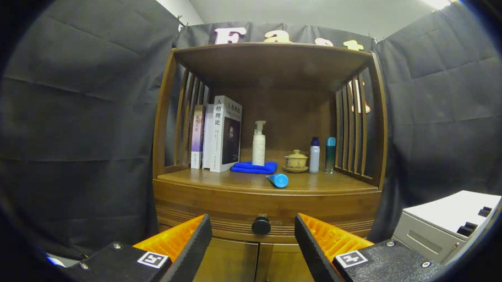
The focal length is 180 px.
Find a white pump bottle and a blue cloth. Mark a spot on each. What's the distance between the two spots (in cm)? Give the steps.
White pump bottle: at (258, 138), depth ≈ 62.0 cm
Blue cloth: at (244, 167), depth ≈ 57.5 cm
Gap across the image ≈ 11.9 cm
Depth gap = 62.0 - 57.5 = 4.5 cm
Straight-line distance = √(gap across the image² + depth gap²) = √(11.9² + 4.5²) = 12.7 cm
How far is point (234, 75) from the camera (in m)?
0.597
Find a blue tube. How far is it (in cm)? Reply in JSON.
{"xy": [278, 179], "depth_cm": 38.2}
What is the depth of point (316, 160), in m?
0.576
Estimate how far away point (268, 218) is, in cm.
34.3
